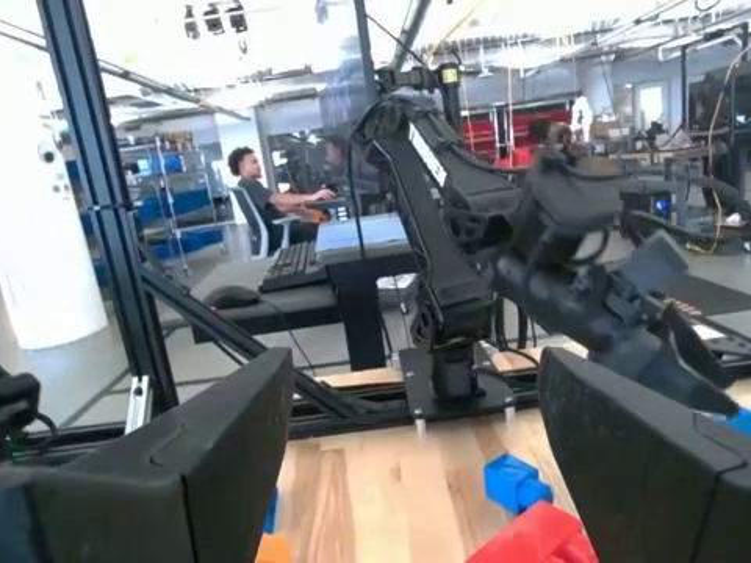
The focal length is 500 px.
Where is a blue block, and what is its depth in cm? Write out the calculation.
Position in the image: (513, 487)
Edges: (504, 505), (529, 466)
Span in pixels = sqrt((529 - 504)**2 + (505 - 466)**2) = 46 px
Physical span ~ 4.2 cm
Distance = focal length * physical span / span in pixels = 500 * 4.2 / 46 = 45.7 cm
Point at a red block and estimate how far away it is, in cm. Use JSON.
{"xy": [542, 538], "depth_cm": 36.9}
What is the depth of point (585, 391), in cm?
8.4
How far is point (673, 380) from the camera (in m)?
0.360
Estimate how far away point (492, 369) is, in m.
0.664
